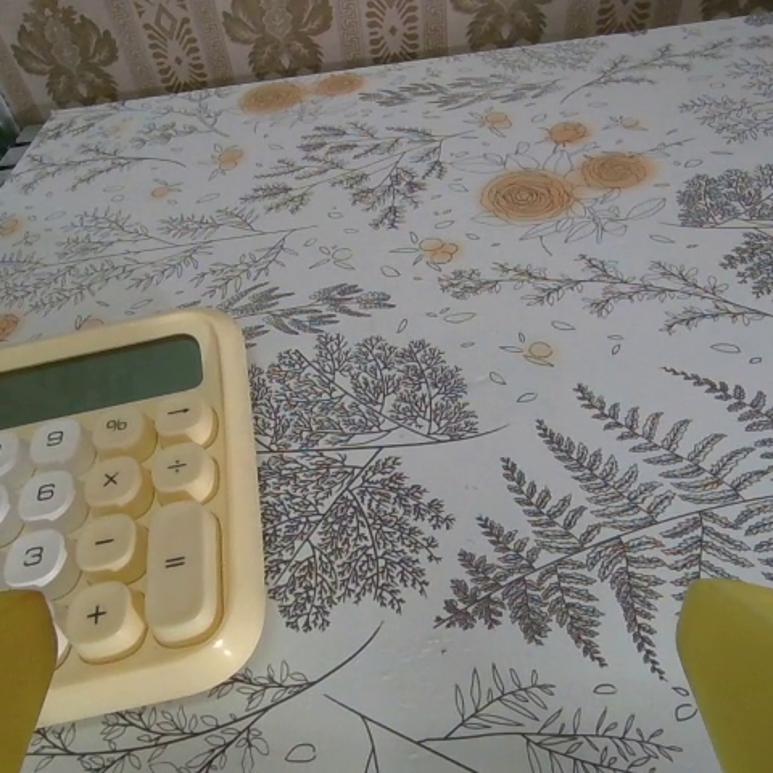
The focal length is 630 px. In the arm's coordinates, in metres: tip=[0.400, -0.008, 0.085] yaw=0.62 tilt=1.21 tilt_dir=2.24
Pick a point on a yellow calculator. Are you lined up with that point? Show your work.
Yellow calculator: at (42, 508)
Going straight down, the gripper lands at: (403, 739)
Gap right in the picture ~ -0.092 m
Gap up in the picture ~ 0.052 m
Picture right, in the arm's axes = (cos(yaw), sin(yaw)) = (cos(0.62), sin(0.62)) = (0.814, 0.581)
Picture up, in the arm's axes = (-sin(yaw), cos(yaw)) = (-0.581, 0.814)
Move = gap right * picture right + gap up * picture up = -0.092 * (0.814, 0.581) + 0.052 * (-0.581, 0.814) = (-0.105, -0.011) m
Goal = tip + move = (0.400, -0.008) + (-0.105, -0.011) = (0.295, -0.019) m
Length of the move = sqrt((-0.105)**2 + (-0.011)**2) = 0.106 m
Lined up (within 0.02 m)? 0.106 >= 0.02, so no
